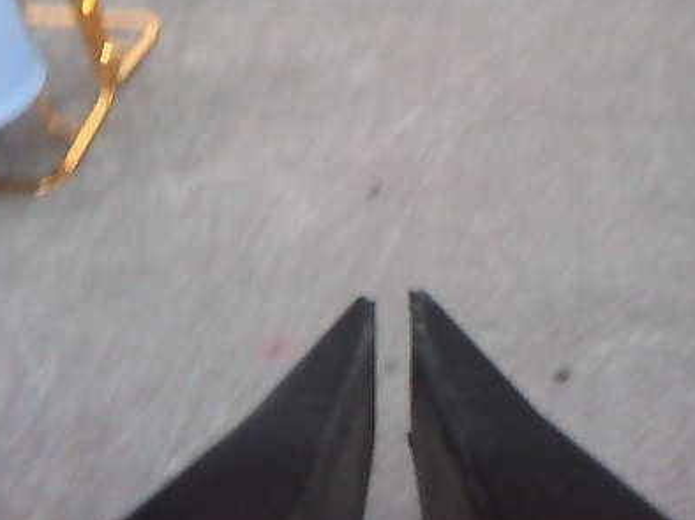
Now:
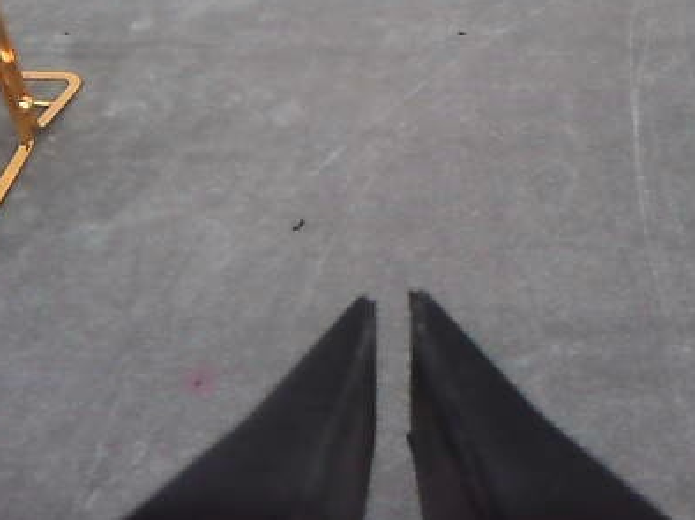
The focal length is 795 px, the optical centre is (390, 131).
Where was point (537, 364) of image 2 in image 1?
[615, 351]
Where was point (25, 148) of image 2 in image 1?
[106, 98]
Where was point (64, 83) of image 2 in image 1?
[143, 28]
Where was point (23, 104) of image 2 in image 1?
[104, 52]
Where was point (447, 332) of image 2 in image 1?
on the gripper
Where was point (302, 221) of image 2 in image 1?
[378, 187]
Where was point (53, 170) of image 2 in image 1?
[133, 121]
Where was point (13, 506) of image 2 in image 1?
[100, 464]
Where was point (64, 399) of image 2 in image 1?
[147, 359]
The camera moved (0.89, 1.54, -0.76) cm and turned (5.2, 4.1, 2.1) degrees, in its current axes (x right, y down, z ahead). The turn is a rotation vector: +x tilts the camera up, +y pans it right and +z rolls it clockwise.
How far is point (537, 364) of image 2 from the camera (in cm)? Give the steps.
Same point in image 1: (615, 351)
Lens distortion: small
Without the rotation = (615, 351) rotated by (-5.2, -4.1, -2.1) degrees = (570, 419)
Shift in y = 419 - 364 = 55 px
Pixels from centre = 419 - 131 = 288 px
Depth = (focal length * move down - pixels from centre * move ahead) / shift = (795 * 1.54 - 288 * (-0.76)) / 55 = (1224.3 - (-218.88)) / 55 = 1443.18 / 55 = 26.2 cm
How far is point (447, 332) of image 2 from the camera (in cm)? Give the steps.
Same point in image 1: it moves with the camera, so can't triangulate
Depth ≈ 11.0 cm
